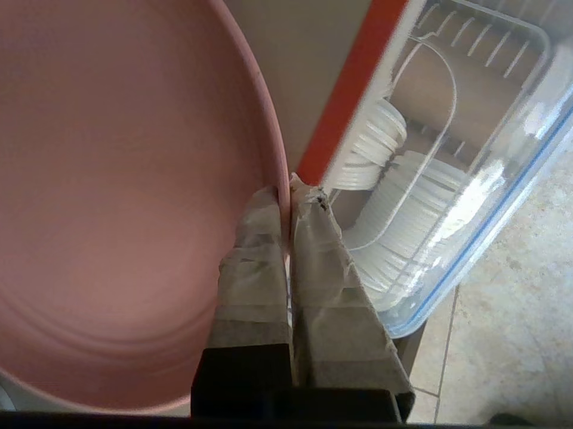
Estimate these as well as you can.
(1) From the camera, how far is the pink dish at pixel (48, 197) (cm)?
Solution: 16.1 cm
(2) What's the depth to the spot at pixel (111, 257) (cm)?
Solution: 16.4 cm
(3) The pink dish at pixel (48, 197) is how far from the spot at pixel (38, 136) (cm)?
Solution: 2.7 cm
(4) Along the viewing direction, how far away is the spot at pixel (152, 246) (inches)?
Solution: 6.3 in
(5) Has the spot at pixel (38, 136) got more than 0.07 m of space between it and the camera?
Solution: Yes
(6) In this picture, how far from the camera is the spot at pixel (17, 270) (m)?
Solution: 0.161 m
